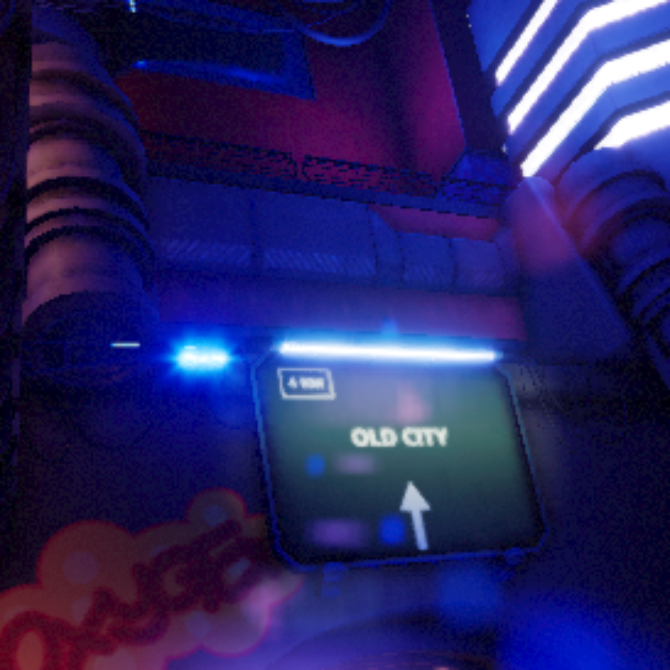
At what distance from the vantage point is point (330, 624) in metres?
17.5

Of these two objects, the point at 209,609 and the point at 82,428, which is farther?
the point at 82,428

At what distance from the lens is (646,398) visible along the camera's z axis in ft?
81.1

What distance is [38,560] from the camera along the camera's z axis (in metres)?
16.0

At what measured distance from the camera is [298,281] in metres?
24.9

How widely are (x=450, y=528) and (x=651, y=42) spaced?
70.3ft

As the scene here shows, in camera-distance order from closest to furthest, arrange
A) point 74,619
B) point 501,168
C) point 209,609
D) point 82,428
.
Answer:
1. point 74,619
2. point 209,609
3. point 82,428
4. point 501,168

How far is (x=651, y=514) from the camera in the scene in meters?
22.8

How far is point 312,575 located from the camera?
59.1ft

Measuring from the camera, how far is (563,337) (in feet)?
84.4

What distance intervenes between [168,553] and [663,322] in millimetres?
15115

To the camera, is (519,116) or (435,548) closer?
(435,548)

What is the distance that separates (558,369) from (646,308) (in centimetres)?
296

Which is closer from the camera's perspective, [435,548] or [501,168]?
[435,548]

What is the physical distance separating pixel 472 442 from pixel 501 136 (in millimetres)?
21151

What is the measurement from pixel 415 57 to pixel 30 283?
99.8 ft

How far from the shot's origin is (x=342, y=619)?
58.1ft

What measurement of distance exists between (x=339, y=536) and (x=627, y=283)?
11823 mm

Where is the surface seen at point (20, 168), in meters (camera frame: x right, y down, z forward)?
(-3.12, -1.55, 8.37)

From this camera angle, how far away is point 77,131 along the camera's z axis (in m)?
18.2

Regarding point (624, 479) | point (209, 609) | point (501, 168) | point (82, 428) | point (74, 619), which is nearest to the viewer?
point (74, 619)

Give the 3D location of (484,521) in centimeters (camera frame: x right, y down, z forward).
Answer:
(390, 492, 1978)

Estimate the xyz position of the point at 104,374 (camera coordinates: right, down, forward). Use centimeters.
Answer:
(-466, 92, 1615)
